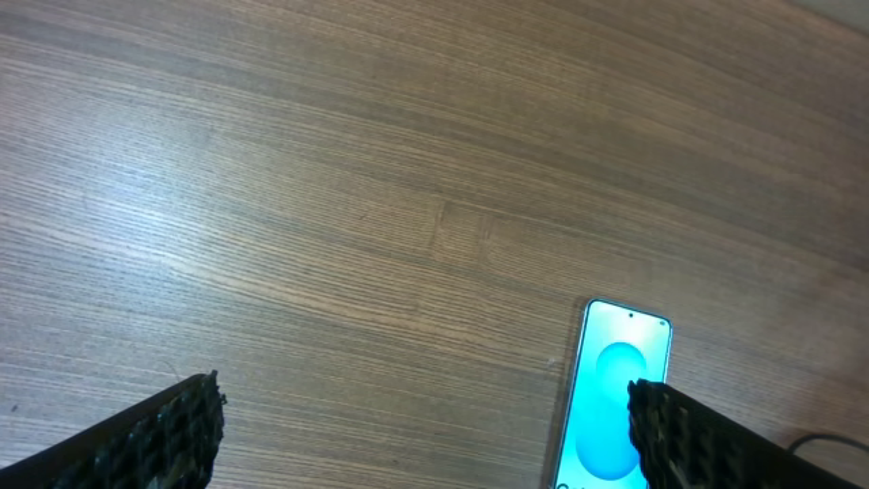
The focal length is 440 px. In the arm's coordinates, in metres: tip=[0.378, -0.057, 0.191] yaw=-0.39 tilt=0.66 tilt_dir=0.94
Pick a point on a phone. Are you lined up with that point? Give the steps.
Phone: pixel (626, 337)
Spot straight below the gripper: (377, 350)
Offset right in the picture ≈ 0.180 m
Offset up in the picture ≈ 0.009 m
Picture right, in the arm's axes = (cos(yaw), sin(yaw)) = (cos(-0.39), sin(-0.39)) = (0.925, -0.380)
Picture up, in the arm's axes = (-sin(yaw), cos(yaw)) = (0.380, 0.925)
Move = offset right × picture right + offset up × picture up = 0.180 × (0.925, -0.380) + 0.009 × (0.380, 0.925) = (0.170, -0.060) m
Target = tip + move = (0.378, -0.057) + (0.170, -0.060) = (0.548, -0.117) m
Distance to move = √(0.170² + (-0.060)²) = 0.180 m
Lined up (within 0.02 m)? 0.180 ≥ 0.02, so no
